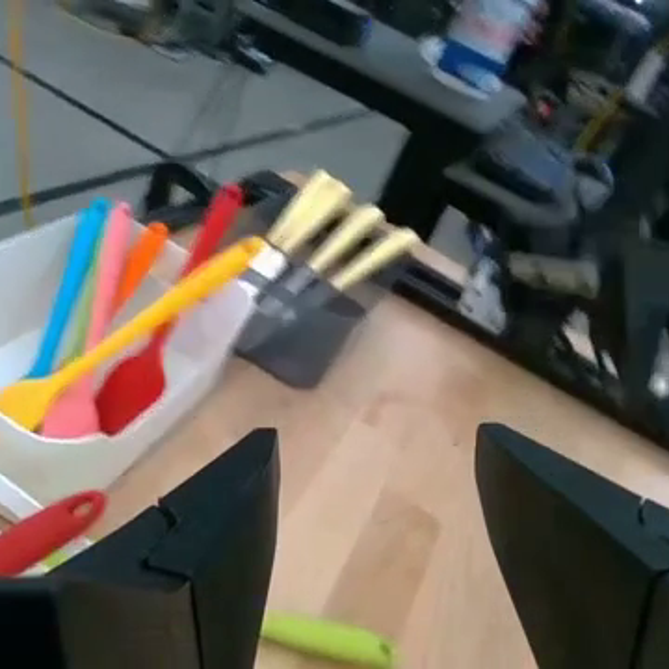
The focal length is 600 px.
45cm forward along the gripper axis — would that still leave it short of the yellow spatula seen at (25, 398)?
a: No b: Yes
a: No
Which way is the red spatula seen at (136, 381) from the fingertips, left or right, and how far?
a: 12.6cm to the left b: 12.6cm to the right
a: 12.6cm to the left
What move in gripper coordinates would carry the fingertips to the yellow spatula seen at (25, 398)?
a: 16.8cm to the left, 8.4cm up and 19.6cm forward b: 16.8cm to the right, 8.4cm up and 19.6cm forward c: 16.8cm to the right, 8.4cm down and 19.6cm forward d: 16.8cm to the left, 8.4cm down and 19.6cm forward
d: 16.8cm to the left, 8.4cm down and 19.6cm forward
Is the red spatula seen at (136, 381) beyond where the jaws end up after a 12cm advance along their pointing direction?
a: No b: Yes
b: Yes
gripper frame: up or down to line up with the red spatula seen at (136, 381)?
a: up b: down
b: down
